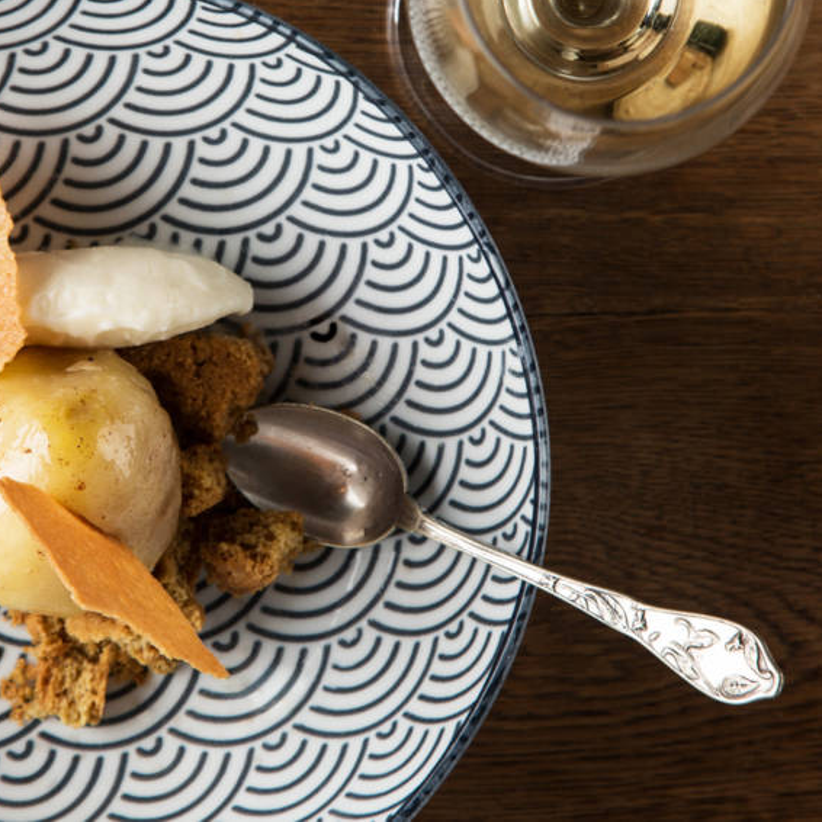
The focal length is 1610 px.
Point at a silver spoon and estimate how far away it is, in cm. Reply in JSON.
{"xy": [378, 503], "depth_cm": 35.6}
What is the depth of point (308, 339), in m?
0.368
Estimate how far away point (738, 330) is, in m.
0.379
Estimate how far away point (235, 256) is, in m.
0.368
